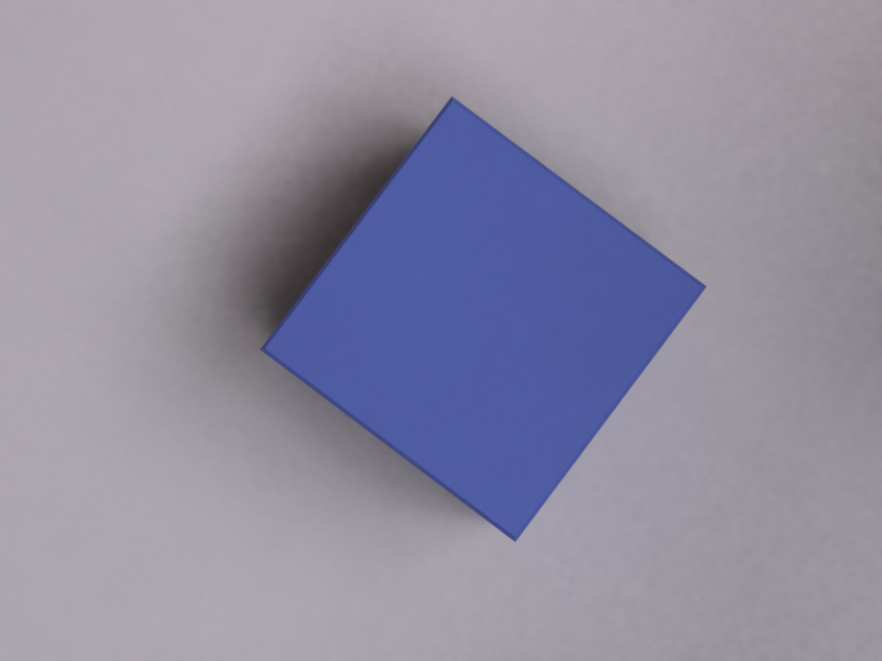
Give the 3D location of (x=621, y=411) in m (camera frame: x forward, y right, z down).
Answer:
(0.386, 0.038, 0.017)

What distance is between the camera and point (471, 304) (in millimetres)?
330

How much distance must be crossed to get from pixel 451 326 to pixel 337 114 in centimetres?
7.8

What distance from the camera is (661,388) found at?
0.39m

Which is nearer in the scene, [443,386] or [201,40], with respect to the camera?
[443,386]

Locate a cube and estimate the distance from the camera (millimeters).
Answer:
(483, 319), 330 millimeters

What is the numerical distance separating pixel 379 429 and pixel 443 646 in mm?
74

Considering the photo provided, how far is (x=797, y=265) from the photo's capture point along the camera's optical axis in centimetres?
38.8

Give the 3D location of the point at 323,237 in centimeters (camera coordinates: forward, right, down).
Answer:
(38.8, -2.5, -2.0)

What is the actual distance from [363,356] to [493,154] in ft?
0.14

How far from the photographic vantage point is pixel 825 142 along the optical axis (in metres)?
0.39

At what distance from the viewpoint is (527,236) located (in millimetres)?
331

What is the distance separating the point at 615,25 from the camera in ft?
1.28

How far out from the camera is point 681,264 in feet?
1.27

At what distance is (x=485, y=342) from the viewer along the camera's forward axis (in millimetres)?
330

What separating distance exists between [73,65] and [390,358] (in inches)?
4.30

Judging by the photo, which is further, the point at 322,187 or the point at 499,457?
the point at 322,187
